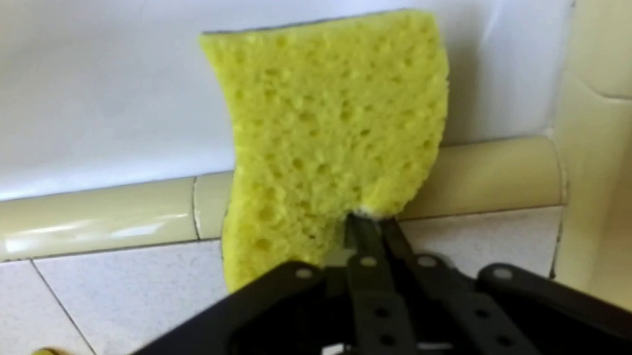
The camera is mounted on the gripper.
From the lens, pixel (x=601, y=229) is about 7.2 in away.
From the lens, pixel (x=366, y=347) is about 3.4 in away.
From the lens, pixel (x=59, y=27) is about 11.9 in away.
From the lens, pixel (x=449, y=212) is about 6.9 in away.
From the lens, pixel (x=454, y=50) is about 7.2 in away.
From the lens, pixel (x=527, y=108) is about 7.1 in away.
